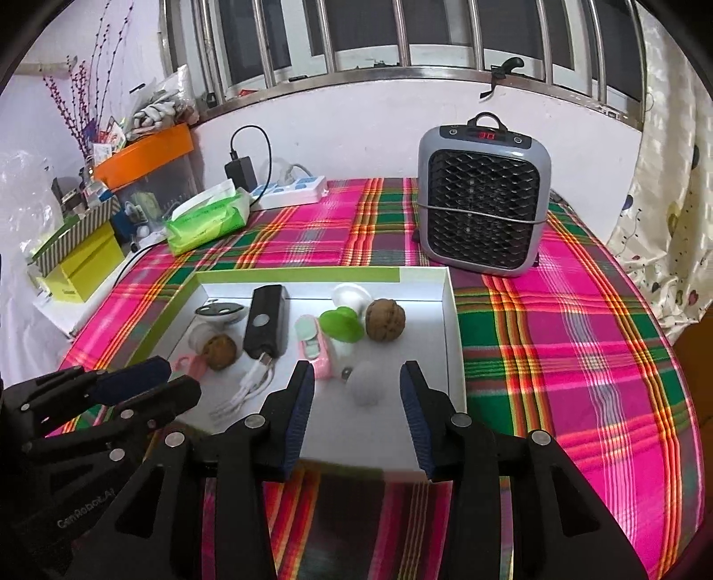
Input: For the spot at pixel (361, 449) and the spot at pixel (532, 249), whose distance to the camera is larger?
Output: The spot at pixel (532, 249)
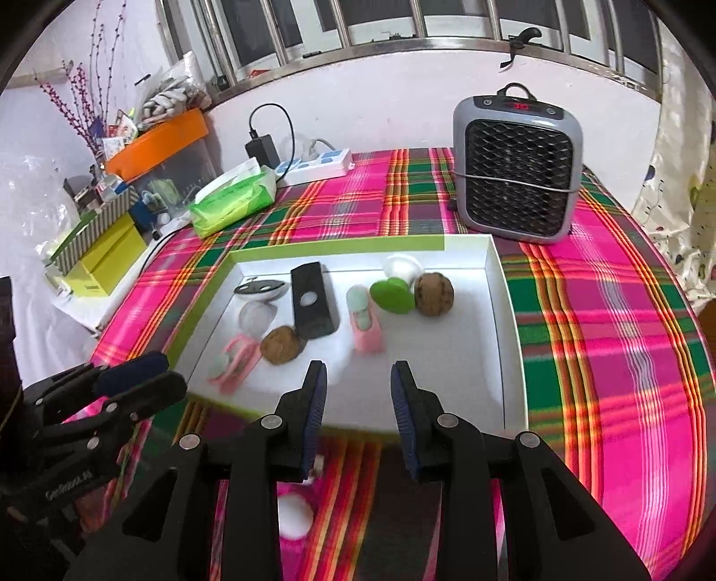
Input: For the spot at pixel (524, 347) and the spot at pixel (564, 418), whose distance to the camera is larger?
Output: The spot at pixel (524, 347)
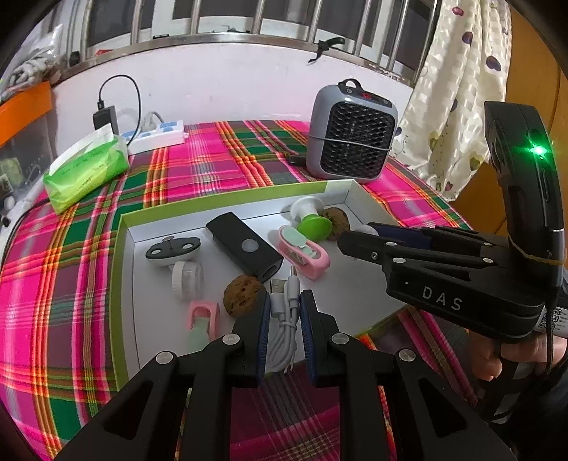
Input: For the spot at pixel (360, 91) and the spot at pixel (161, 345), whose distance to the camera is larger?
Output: The spot at pixel (360, 91)
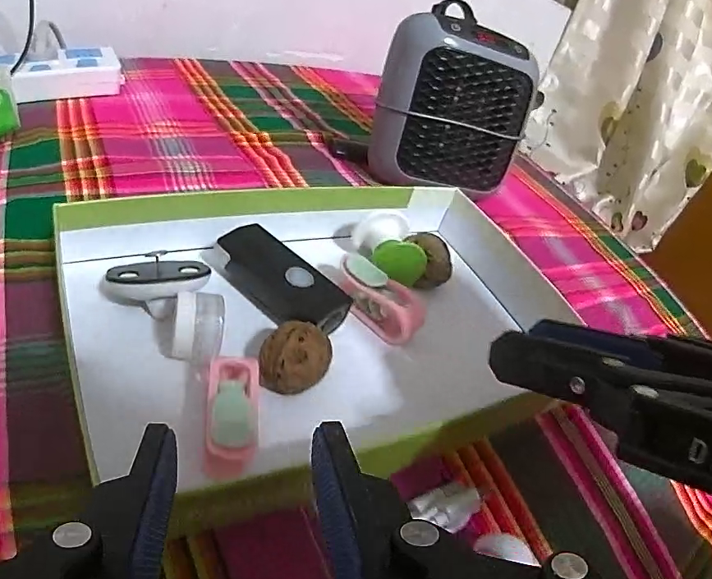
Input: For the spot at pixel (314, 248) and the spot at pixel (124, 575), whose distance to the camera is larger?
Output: The spot at pixel (314, 248)
